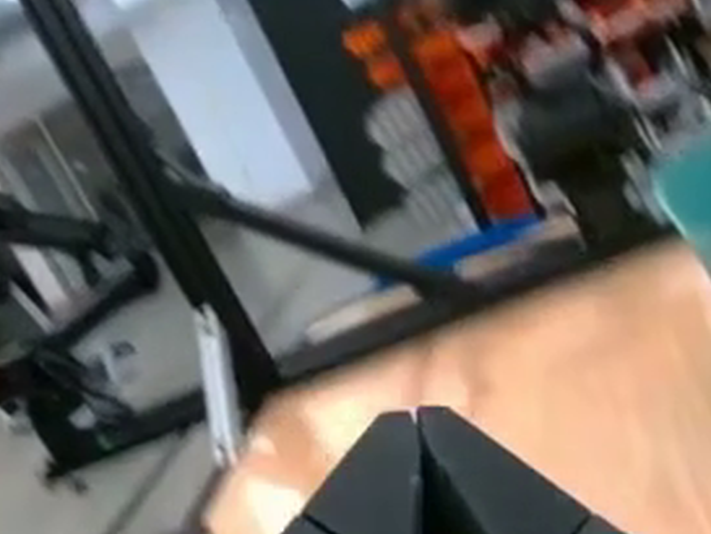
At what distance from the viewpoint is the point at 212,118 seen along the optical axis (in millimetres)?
4701

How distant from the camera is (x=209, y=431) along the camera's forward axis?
0.830 m

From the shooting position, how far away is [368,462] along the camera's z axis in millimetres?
86

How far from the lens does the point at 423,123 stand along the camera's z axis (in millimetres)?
2802

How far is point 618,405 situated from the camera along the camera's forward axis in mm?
514

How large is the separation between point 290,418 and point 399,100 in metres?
2.171

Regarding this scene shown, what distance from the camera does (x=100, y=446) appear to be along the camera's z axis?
0.889 m

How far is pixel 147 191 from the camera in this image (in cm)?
76.8

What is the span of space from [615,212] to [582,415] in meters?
0.255

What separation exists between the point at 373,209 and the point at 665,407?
3430 mm

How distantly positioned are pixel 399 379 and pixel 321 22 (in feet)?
10.682

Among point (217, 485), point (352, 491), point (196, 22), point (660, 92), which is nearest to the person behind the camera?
point (352, 491)

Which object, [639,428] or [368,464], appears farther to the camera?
[639,428]

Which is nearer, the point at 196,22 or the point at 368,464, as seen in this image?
the point at 368,464

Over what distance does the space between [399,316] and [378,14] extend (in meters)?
2.056

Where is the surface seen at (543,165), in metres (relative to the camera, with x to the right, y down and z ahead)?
(0.155, -0.084, 0.706)

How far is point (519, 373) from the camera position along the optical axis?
0.622m

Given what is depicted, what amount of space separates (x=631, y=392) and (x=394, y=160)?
2425 mm

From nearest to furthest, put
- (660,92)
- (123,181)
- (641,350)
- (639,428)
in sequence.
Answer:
(639,428), (641,350), (123,181), (660,92)

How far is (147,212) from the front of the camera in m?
0.774

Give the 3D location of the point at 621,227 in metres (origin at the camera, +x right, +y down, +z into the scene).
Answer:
(0.226, -0.033, 0.726)

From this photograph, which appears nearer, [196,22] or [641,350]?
[641,350]

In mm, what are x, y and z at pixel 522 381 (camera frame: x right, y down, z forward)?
(119, 83, 606)
